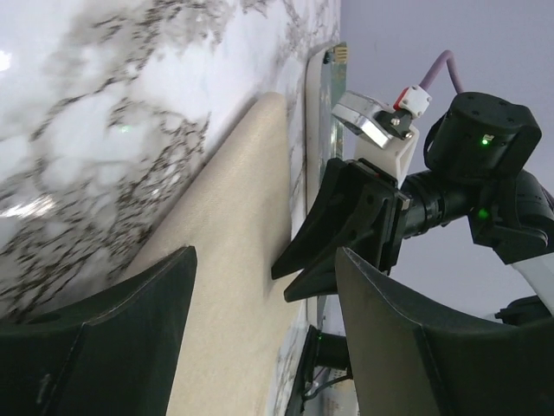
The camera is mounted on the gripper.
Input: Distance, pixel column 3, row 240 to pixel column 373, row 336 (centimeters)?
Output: around 9.7 centimeters
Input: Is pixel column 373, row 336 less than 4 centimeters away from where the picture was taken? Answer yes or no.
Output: no
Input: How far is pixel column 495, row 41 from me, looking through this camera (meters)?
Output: around 0.630 meters
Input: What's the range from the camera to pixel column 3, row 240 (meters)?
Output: around 0.081 meters
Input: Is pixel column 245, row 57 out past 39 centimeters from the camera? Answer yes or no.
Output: no
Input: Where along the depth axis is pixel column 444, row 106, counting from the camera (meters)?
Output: around 0.696 meters
